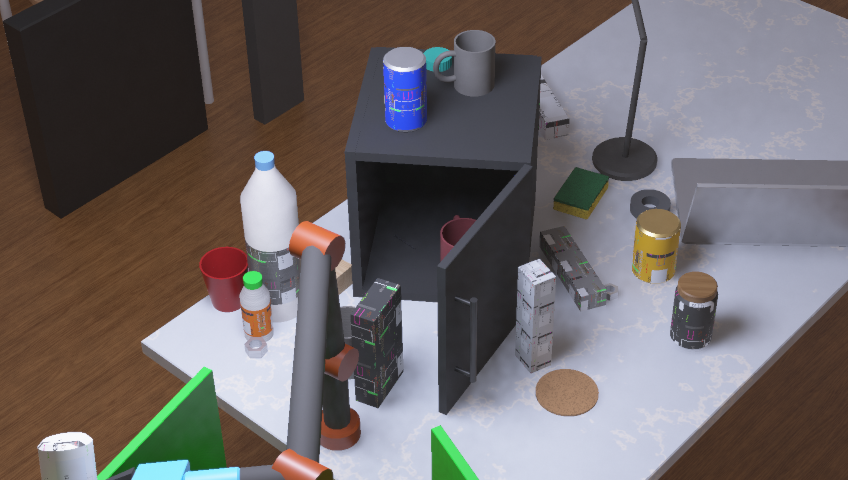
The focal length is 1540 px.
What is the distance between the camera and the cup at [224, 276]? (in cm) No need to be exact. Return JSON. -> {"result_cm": 259}
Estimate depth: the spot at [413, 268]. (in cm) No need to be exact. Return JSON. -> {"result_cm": 261}
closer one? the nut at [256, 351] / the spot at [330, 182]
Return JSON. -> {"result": "nut at [256, 351]"}
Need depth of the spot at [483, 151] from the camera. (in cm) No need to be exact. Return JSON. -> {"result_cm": 238}
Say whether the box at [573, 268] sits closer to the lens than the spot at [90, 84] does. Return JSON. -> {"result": true}
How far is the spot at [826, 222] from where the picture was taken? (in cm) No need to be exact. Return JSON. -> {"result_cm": 258}
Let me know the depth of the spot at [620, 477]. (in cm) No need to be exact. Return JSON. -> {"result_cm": 228}
